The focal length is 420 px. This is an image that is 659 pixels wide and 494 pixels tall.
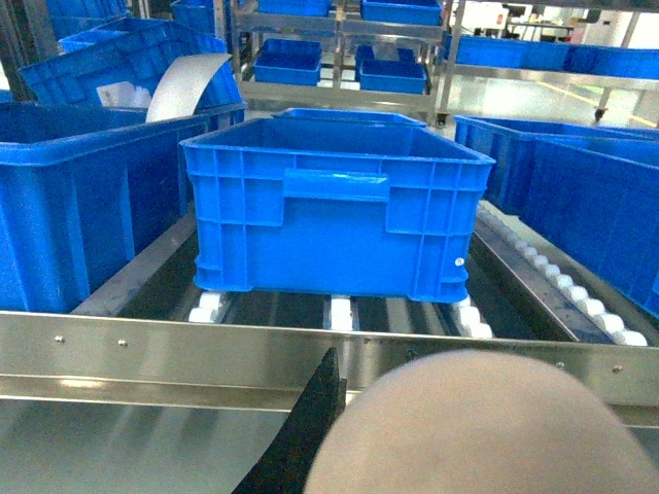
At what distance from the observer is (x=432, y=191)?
0.43 m

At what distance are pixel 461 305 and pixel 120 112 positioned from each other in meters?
0.70

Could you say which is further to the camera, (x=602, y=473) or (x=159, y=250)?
(x=159, y=250)

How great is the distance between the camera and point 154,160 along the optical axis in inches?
21.55

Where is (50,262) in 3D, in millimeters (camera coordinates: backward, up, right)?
(-374, -6, -262)

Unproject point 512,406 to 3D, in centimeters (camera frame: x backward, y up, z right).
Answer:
(-7.5, -2.7, 3.1)

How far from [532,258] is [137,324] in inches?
20.45

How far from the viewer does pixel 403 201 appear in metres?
0.44

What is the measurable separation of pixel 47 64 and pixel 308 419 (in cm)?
95.1

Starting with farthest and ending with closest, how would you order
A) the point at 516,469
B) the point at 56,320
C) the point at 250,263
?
the point at 250,263, the point at 56,320, the point at 516,469

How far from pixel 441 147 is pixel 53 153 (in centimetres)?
47.0

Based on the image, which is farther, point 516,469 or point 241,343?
point 241,343

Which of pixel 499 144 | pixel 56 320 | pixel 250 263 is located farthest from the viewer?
pixel 499 144

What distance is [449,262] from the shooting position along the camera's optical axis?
0.47m

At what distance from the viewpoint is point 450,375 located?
3.16 inches

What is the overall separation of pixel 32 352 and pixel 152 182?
249 mm

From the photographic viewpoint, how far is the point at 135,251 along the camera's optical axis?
50.2cm

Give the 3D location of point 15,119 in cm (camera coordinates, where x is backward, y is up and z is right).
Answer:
(-74.5, 24.8, -58.6)

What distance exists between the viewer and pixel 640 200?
523mm

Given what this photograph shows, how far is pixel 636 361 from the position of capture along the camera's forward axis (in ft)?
1.29

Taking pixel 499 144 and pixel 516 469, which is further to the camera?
pixel 499 144

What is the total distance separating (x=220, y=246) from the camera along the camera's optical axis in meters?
0.45

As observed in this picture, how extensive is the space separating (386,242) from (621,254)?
1.152 ft
